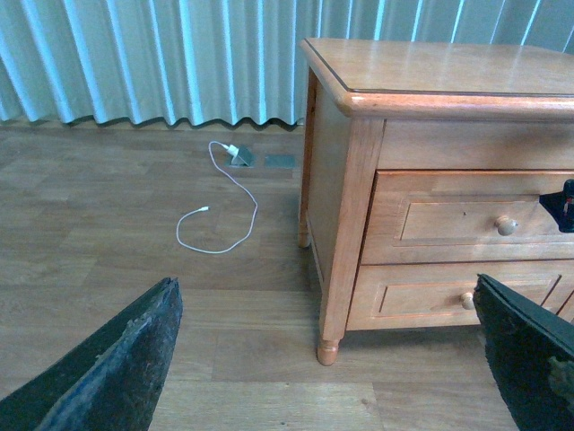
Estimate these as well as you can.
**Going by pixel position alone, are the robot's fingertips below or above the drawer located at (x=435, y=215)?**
below

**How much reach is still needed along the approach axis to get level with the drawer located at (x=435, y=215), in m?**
0.336

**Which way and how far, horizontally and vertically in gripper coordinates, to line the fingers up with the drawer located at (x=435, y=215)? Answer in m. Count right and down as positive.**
+0.189, +0.162

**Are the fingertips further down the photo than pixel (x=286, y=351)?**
no

